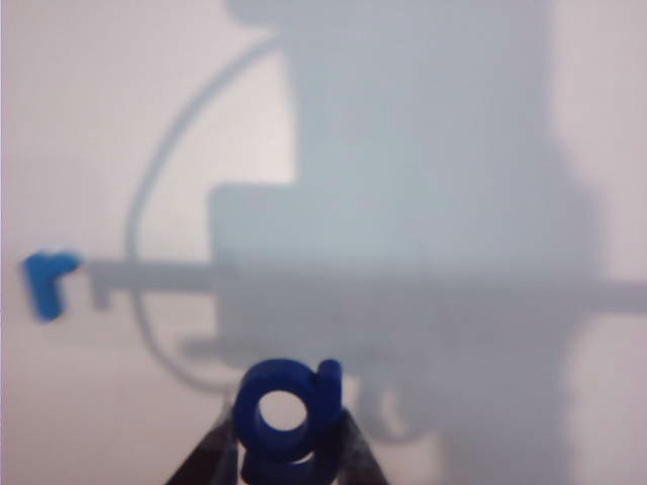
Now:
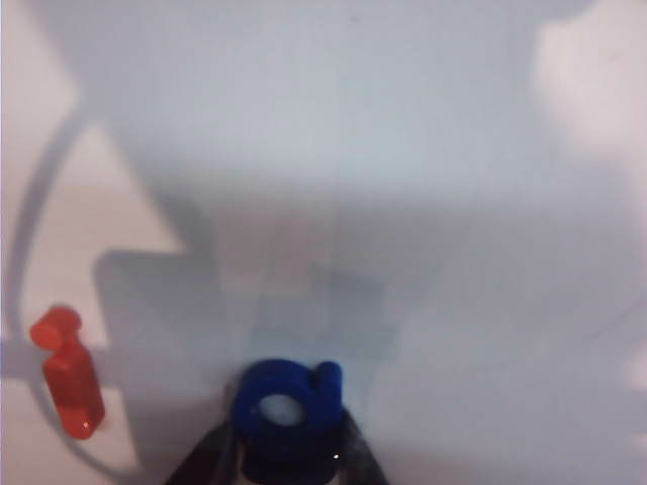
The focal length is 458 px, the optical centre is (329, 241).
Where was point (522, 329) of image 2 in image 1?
[56, 461]
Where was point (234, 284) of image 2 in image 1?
out of view
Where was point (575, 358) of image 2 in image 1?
[87, 472]
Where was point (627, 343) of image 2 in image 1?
[104, 463]
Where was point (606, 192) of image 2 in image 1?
[55, 399]
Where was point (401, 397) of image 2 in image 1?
out of view
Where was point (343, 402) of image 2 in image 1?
moved
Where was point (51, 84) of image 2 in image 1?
out of view
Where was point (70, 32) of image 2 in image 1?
out of view
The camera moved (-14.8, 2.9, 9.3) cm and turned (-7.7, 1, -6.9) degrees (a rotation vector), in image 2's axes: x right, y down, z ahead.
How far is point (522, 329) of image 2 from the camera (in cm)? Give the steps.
Same point in image 1: (56, 461)
Lens distortion: small
With the camera's turn undone = (56, 461) rotated by (7.7, -1, 6.9) degrees = (39, 359)
Parallax in x = 39 - 522 = -483 px
Pixels from centre = 39 - 329 = -290 px
Depth = (focal length * move right - pixels from centre * move ahead) / parallax = (458 * (-14.8) - (-290) * 9.3) / (-483) = (-6778.4 - (-2697)) / (-483) = -4081.4 / (-483) = 8.5 cm
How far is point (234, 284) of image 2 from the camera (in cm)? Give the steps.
Same point in image 1: out of view, so can't triangulate
Estimated depth: about 8.7 cm
